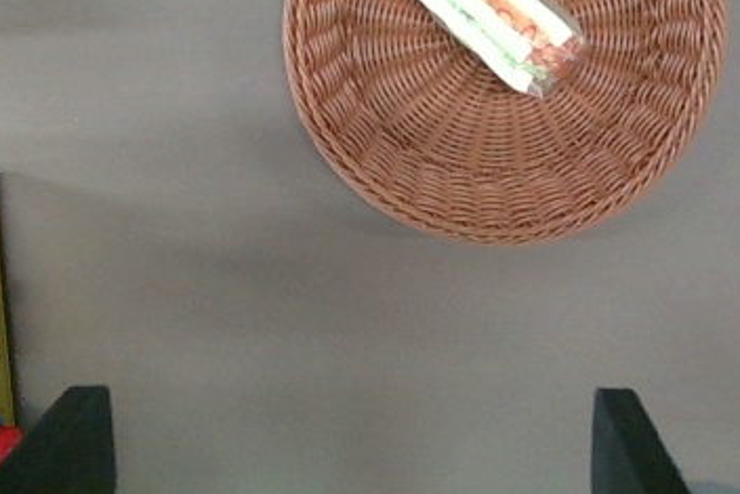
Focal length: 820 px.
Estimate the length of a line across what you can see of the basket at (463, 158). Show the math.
Physical size ≈ 28.9 cm
Edge pixels: (284, 23), (724, 23)
Size in pixels = 724 - 284 = 440 px
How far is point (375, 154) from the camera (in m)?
0.586
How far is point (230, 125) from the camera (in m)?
0.614
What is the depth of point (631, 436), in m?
0.127
